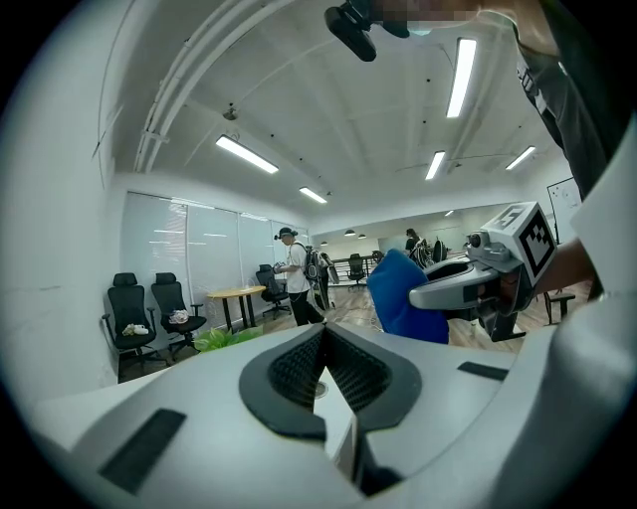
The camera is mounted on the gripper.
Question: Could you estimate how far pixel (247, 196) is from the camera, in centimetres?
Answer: Around 326.9 centimetres

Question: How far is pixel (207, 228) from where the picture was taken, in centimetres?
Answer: Around 238.9 centimetres

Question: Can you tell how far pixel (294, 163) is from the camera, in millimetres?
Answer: Around 3314 millimetres

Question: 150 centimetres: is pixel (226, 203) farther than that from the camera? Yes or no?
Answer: Yes

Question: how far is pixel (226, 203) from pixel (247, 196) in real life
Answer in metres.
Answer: Around 0.625 metres

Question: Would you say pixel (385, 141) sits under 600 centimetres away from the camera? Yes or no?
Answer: Yes

